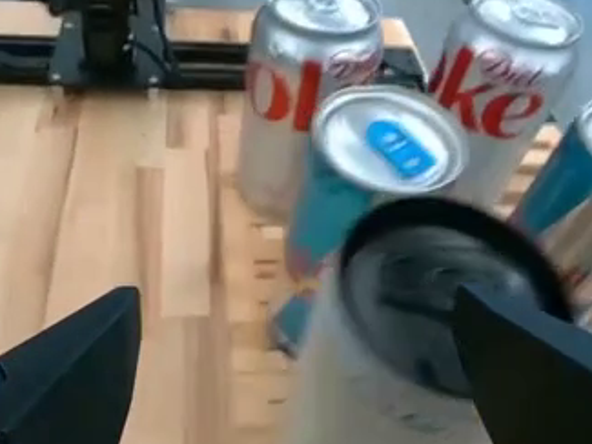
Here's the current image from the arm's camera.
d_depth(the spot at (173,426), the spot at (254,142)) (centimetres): 11
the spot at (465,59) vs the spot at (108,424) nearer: spot at (108,424)
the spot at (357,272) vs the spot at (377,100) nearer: spot at (357,272)
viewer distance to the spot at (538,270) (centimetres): 14
